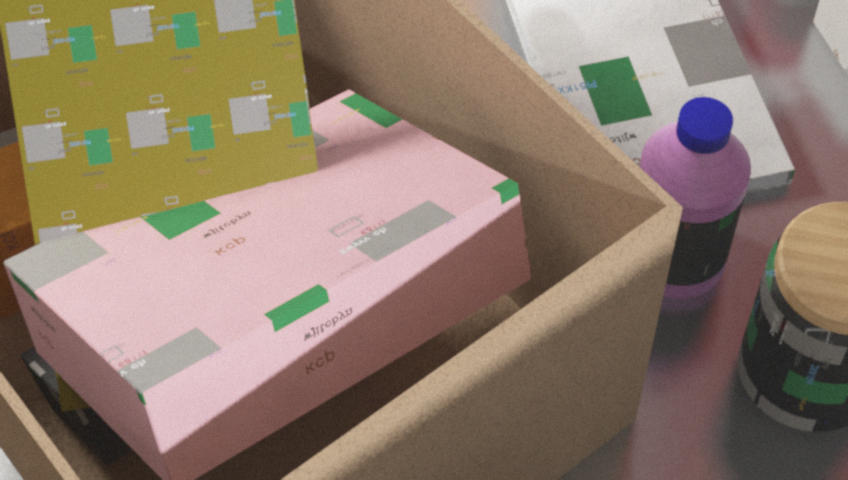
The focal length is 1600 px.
What's the depth to the spot at pixel (538, 279) in inches? Roughly is fine. Number only.
36

Depth reading at the box at (272, 288) in inches? Roughly is fine. Number only.
30

Which is more close to camera, the spot at pixel (232, 375) or the bottle at (702, 188)?
spot at pixel (232, 375)

How far away does the spot at pixel (829, 360) sit from the point where this was shot in inches? Roughly is fine. Number only.
34

Determine whether the spot at pixel (249, 451) is located at a distance greater than 20 in from the camera. (Y/N)
Y

So how far is the box at (272, 288) from the bottle at (702, 188) in inches? Roughly is fine. Number only.
11

Estimate depth: the spot at pixel (466, 124). Use inches. Roughly is fine. Number only.
35

